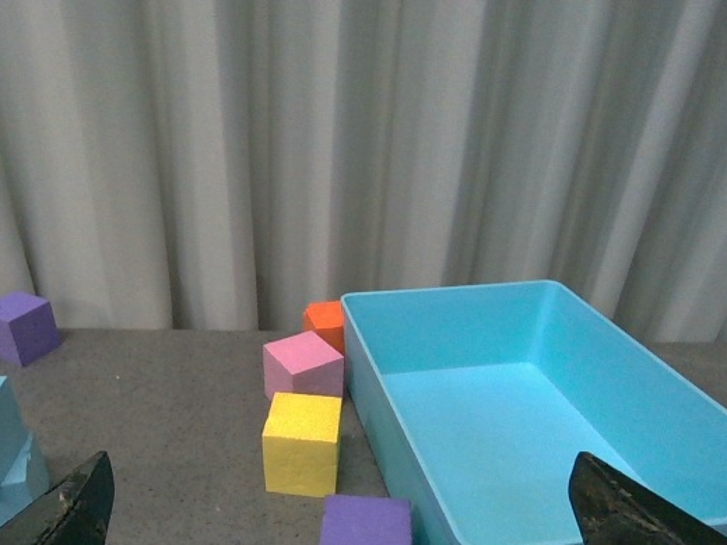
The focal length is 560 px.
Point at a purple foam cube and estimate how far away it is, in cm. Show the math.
Location: (18, 327)
Edges: (5, 295), (33, 359)
Apparent span = sqrt((33 - 5)^2 + (359 - 295)^2) = 70 px
Real span: about 8.3 cm
Depth = focal length * real span / apparent span = 560 * 8.3 / 70 = 66.4 cm
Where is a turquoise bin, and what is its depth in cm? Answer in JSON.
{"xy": [484, 384], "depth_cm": 59.4}
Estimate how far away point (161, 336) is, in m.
0.695
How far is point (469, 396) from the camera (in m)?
0.577
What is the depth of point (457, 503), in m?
0.451
